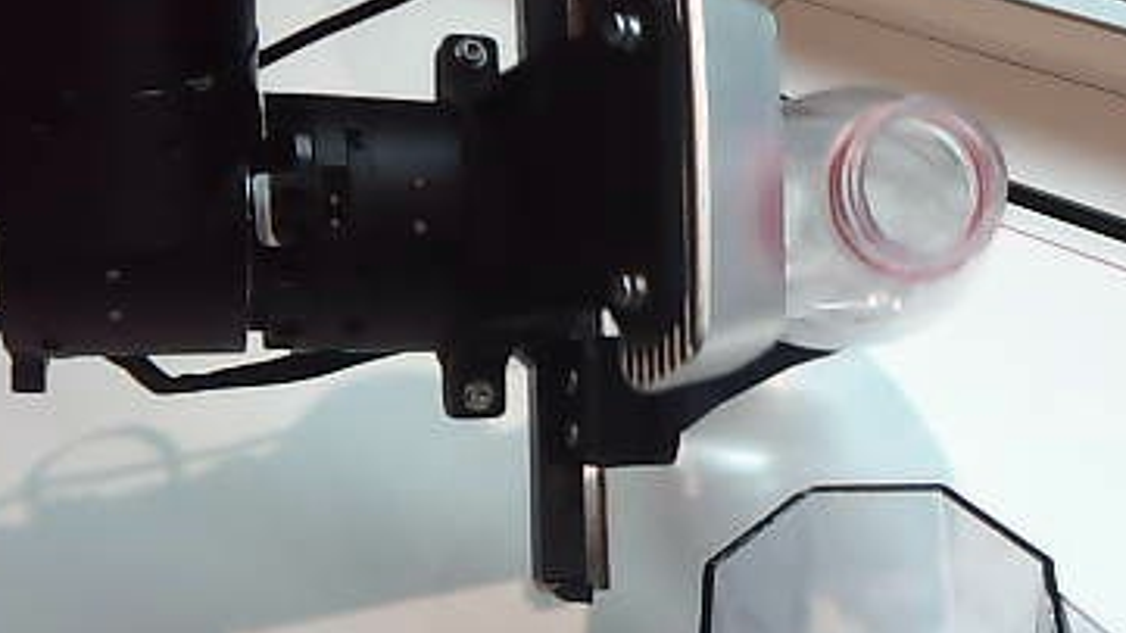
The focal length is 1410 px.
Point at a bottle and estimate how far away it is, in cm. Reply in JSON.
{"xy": [896, 176], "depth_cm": 26.4}
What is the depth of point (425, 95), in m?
0.64
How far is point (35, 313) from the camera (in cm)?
28.6
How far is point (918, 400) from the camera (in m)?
0.49
